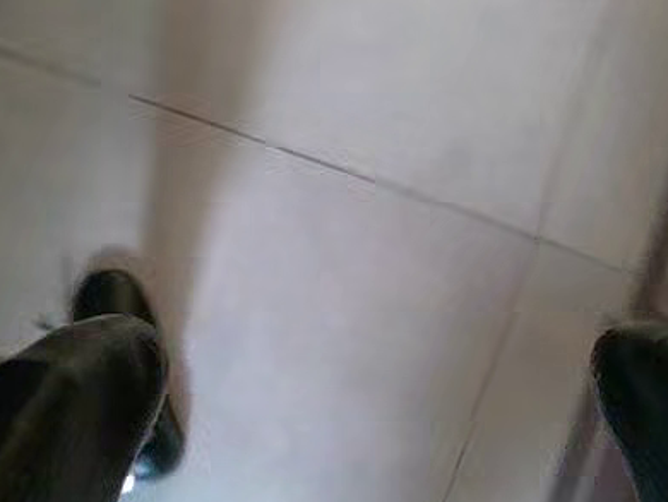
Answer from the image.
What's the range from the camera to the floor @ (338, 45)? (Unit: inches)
26.0 in.
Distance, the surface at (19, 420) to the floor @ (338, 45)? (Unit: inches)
24.8 in.
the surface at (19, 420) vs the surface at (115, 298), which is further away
The surface at (115, 298).
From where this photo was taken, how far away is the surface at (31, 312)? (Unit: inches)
24.9 in.
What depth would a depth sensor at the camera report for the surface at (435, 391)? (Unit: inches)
26.3 in.
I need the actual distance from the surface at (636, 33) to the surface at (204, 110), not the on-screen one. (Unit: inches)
16.8 in.
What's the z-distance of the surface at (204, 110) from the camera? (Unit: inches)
25.5 in.
